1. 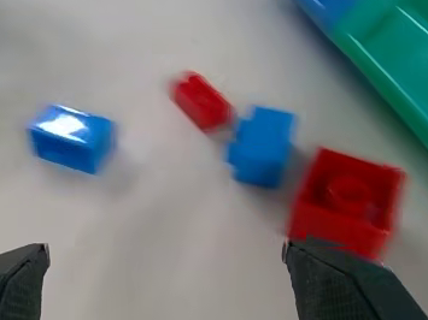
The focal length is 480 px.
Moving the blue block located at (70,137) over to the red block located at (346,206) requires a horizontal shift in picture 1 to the right.
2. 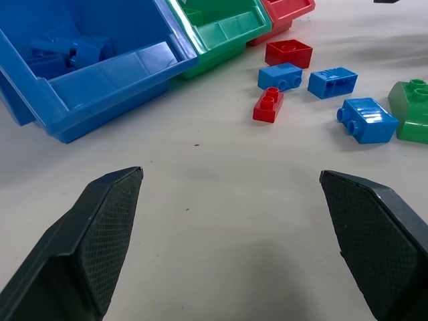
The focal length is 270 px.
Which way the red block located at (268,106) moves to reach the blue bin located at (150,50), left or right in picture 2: left.
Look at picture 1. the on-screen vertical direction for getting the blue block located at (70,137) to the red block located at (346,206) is down
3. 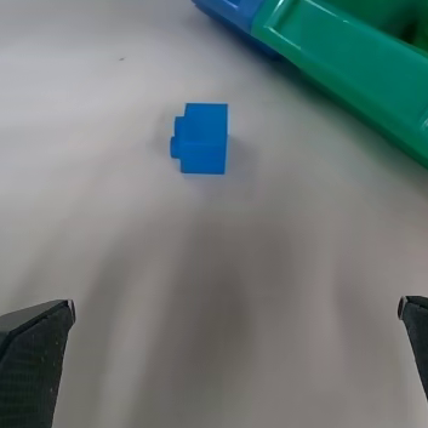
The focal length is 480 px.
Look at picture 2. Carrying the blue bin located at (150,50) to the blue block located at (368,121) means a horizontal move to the right in the frame.
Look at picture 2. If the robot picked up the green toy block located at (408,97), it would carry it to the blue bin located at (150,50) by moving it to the left in the frame.
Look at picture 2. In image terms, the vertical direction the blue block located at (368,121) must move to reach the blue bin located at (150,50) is up.
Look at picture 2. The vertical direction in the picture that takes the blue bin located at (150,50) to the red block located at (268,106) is down.
